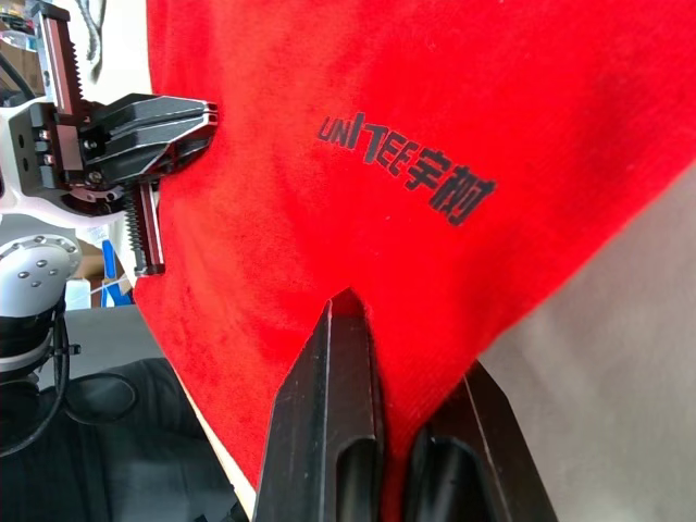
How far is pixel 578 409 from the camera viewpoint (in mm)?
82

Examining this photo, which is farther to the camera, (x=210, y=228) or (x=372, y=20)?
(x=210, y=228)

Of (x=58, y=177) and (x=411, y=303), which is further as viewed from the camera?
(x=58, y=177)

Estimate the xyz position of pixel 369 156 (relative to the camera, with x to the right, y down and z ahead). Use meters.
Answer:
(0.005, -0.023, 0.096)

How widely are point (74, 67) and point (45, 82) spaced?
0.042 ft

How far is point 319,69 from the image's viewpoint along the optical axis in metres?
0.112

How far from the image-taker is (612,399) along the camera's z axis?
3.10 inches

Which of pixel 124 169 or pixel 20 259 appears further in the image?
pixel 20 259

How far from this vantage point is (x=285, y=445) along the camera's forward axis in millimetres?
58

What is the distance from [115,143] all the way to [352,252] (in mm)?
136

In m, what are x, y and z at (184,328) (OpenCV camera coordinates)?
(-0.075, 0.033, 0.196)

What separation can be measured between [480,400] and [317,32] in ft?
0.325

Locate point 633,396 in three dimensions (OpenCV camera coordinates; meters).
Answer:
(0.052, 0.025, 0.076)

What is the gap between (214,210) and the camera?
6.69 inches

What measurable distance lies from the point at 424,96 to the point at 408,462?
63 mm

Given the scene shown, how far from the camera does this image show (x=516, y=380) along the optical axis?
0.287 ft

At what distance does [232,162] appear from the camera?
0.152 m

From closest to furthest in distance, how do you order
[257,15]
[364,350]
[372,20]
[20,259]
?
[364,350], [372,20], [257,15], [20,259]

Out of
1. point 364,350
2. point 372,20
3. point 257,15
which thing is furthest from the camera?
point 257,15

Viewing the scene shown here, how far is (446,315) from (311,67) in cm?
8.0

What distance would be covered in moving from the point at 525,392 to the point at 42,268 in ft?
0.961

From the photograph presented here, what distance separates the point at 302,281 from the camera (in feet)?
0.399

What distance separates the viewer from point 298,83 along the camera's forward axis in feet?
0.392
